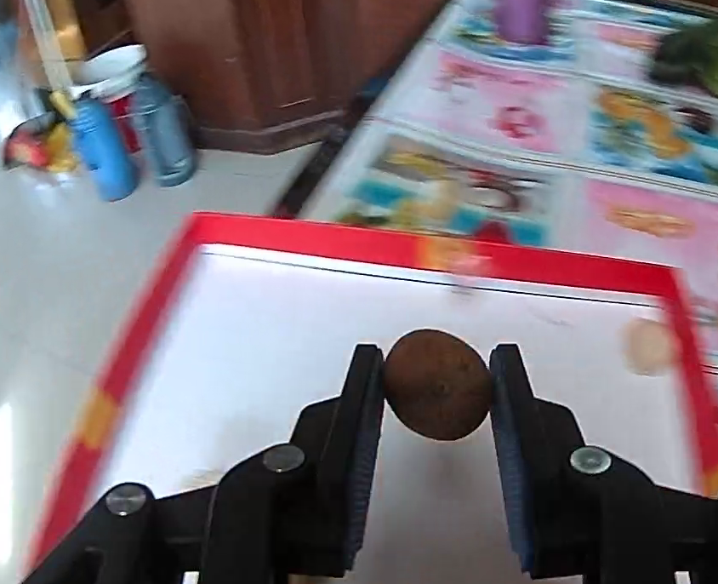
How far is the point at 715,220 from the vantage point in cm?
28.9

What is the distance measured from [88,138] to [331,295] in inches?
58.59

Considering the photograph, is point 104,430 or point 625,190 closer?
point 104,430

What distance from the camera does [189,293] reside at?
27.3 centimetres

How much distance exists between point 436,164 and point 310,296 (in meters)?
0.139

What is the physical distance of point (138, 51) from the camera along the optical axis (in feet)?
5.097

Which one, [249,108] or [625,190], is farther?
[249,108]

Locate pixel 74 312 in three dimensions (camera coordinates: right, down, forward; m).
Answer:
(-0.807, 0.079, 1.325)

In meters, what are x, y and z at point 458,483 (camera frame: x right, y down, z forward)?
(0.038, 0.079, 0.201)

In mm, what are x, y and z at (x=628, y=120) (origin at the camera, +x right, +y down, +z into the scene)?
(218, -137, 369)

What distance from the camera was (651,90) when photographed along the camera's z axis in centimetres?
39.7

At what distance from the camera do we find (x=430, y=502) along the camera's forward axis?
19.7cm

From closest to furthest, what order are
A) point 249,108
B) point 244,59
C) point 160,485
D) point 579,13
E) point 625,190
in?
point 160,485
point 625,190
point 579,13
point 244,59
point 249,108

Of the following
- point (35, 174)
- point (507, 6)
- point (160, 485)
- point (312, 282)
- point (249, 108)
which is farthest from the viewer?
point (35, 174)

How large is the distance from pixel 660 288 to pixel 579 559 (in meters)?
0.217

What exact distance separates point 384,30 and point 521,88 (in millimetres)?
1090

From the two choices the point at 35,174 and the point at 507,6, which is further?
the point at 35,174

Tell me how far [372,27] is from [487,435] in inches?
54.81

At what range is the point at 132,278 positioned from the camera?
1.387 m

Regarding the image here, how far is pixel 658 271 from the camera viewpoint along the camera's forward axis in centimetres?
23.7

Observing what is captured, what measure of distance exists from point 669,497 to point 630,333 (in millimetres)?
190

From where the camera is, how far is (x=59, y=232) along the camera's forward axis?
5.101ft

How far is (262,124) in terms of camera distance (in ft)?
5.172
